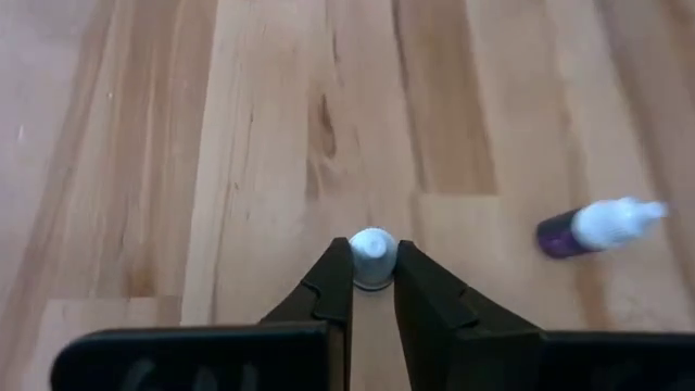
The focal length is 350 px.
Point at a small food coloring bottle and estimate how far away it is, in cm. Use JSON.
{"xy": [371, 259], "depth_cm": 9.9}
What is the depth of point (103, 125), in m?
0.142
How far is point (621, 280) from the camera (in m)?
0.159
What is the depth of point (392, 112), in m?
0.167
